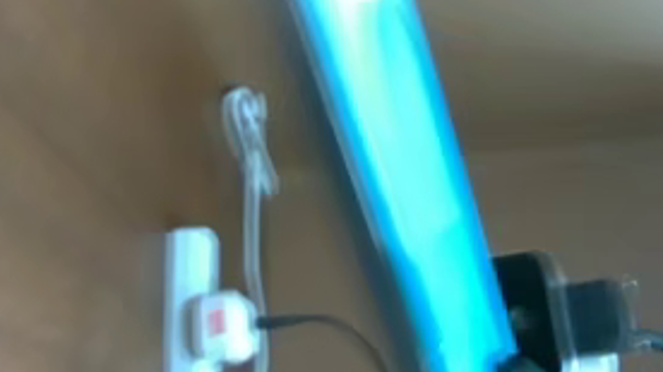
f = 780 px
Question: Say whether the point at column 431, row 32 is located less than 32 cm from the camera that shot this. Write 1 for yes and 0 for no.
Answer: 0

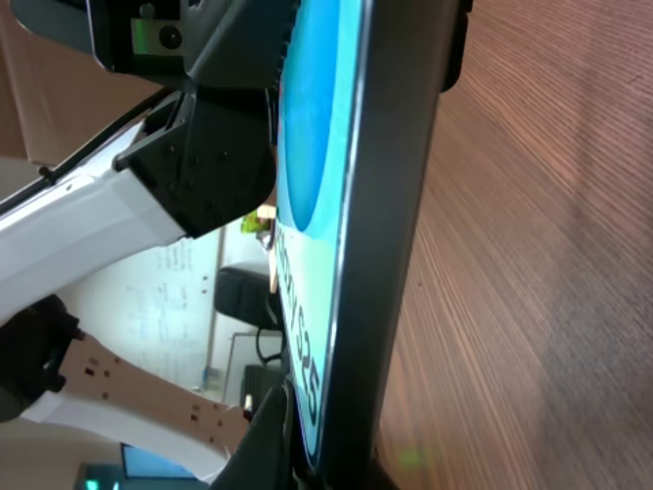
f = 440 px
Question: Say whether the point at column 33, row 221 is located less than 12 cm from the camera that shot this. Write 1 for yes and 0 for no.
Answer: 0

